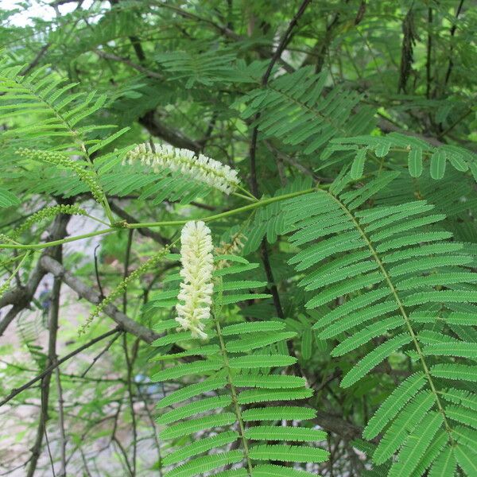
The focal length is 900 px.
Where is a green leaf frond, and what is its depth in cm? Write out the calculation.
Location: (236, 394)
Opposite edges: (217, 270), (258, 474)
Size in the image = sqrt((258 - 217)^2 + (474 - 270)^2) = 208 px
Actual size: about 11.0 cm
Depth = focal length * actual size / size in the image = 900 * 11.0 / 208 = 47.6 cm
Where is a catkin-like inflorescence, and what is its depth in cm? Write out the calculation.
Location: (195, 278)
Opposite edges: (194, 337), (197, 222)
Size in the image = sqrt((197 - 194)^2 + (337 - 222)^2) = 115 px
Actual size: about 6.1 cm
Depth = focal length * actual size / size in the image = 900 * 6.1 / 115 = 47.7 cm
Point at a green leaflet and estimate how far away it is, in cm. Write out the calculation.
Location: (284, 433)
Opposite edges: (245, 432), (325, 436)
Size in the image = sqrt((325 - 245)^2 + (436 - 432)^2) = 80 px
Actual size: about 4.1 cm
Depth = focal length * actual size / size in the image = 900 * 4.1 / 80 = 46.1 cm
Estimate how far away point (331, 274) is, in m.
0.509
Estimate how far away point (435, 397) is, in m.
0.444
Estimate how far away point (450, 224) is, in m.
0.645
